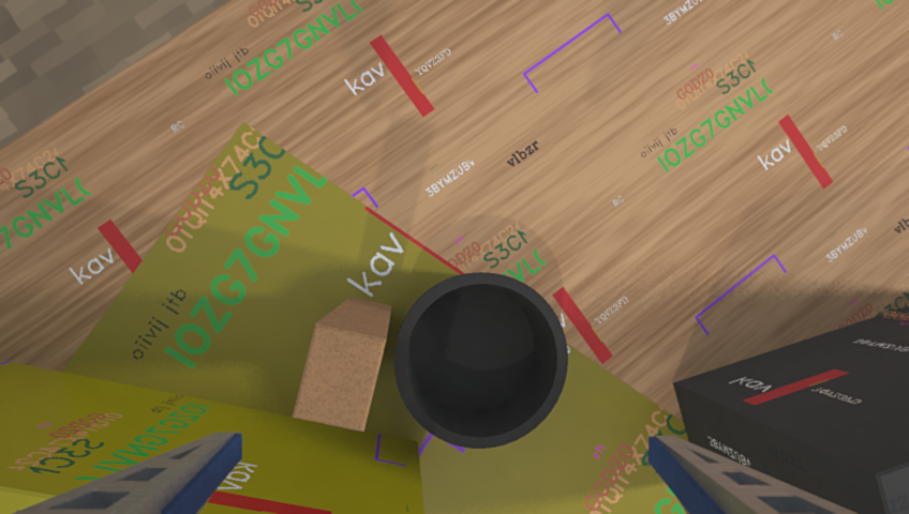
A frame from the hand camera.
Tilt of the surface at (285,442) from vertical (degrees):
0°
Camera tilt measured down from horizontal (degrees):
84°
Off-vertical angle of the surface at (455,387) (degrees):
90°
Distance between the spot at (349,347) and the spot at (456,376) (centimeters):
11.7 cm
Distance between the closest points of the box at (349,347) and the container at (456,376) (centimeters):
0.5 cm
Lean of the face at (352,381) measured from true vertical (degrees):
90°
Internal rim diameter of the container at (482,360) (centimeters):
6.7 cm
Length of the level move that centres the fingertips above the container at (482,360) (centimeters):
2.6 cm
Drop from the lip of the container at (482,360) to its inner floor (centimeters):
3.1 cm
